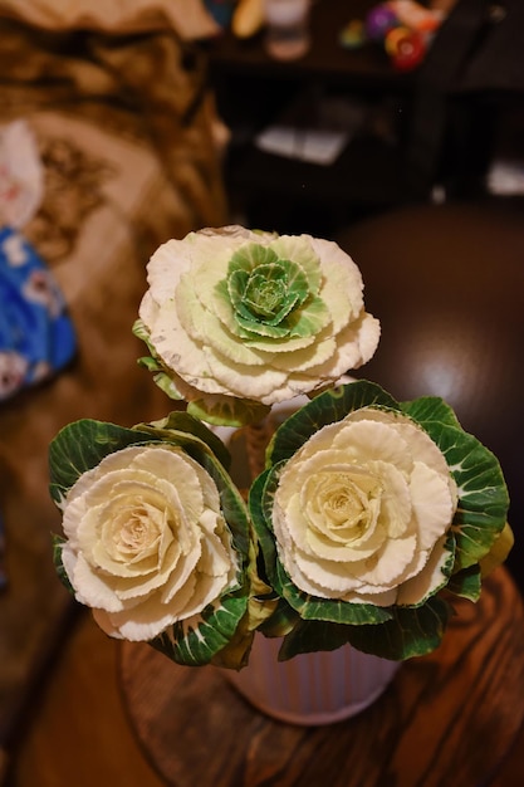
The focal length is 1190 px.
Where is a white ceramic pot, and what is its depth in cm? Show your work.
Location: (312, 683)
Opposite edges: (230, 682), (388, 683)
Apparent size = sqrt((388 - 230)^2 + (683 - 682)^2) = 158 px
Actual size ≈ 10.1 cm
Depth = focal length * actual size / apparent size = 1190 * 10.1 / 158 = 76.1 cm
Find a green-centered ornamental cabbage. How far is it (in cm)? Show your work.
Location: (253, 319)
Opposite edges: (135, 330), (373, 317)
Apparent size = sqrt((373 - 135)^2 + (330 - 317)^2) = 238 px
Actual size ≈ 11.5 cm
Depth = focal length * actual size / apparent size = 1190 * 11.5 / 238 = 57.5 cm
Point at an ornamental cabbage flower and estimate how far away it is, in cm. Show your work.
Location: (375, 519)
Opposite edges: (342, 643), (405, 404)
Apparent size = sqrt((405 - 342)^2 + (643 - 404)^2) = 247 px
Actual size ≈ 11.9 cm
Depth = focal length * actual size / apparent size = 1190 * 11.9 / 247 = 57.3 cm
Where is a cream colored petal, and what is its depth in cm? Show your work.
Location: (426, 577)
Opposite edges: (406, 604), (445, 537)
Apparent size = sqrt((445 - 406)^2 + (604 - 537)^2) = 78 px
Actual size ≈ 3.8 cm
Depth = focal length * actual size / apparent size = 1190 * 3.8 / 78 = 58.0 cm
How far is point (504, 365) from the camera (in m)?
0.906
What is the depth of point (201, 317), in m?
0.566
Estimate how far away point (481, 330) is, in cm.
92.2
